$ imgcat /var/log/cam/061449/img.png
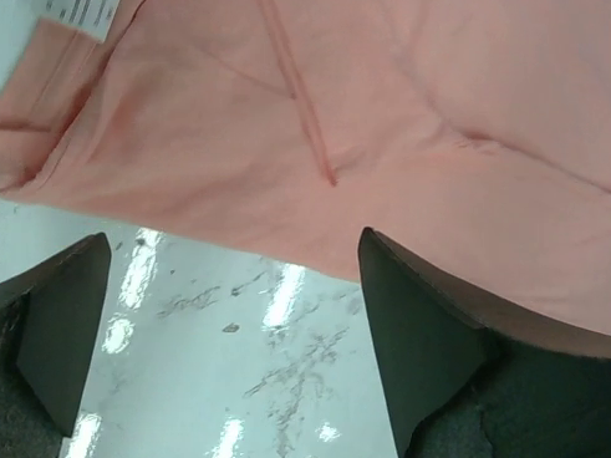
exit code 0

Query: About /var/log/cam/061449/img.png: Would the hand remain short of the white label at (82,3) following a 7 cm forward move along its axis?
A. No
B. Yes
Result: B.
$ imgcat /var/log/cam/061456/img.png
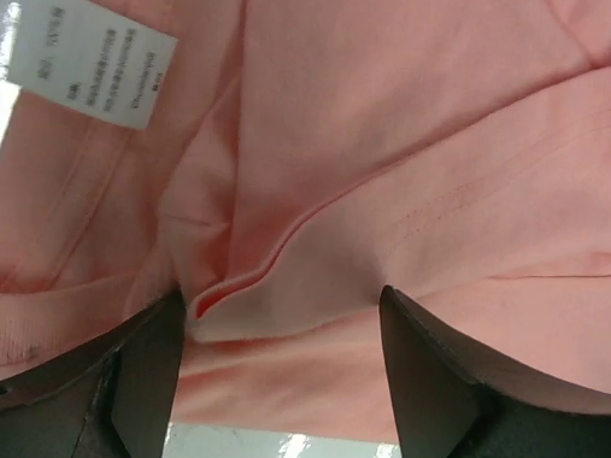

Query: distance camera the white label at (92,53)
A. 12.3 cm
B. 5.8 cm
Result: A.
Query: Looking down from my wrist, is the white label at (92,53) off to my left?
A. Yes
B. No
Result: A.
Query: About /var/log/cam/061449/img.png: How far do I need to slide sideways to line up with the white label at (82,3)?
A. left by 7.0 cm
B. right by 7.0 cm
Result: A.
